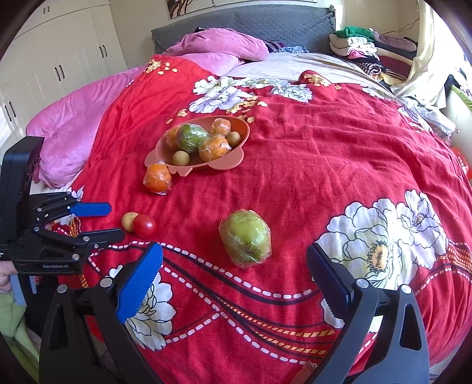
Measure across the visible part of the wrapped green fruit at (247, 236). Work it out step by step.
Real size: about 3.9 cm
Opposite edges: (225, 247), (268, 227)
Size in the image = sqrt((268 - 225)^2 + (247 - 227)^2) = 47 px
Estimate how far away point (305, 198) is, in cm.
16.9
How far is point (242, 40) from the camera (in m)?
0.730
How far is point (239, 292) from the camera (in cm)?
13.3
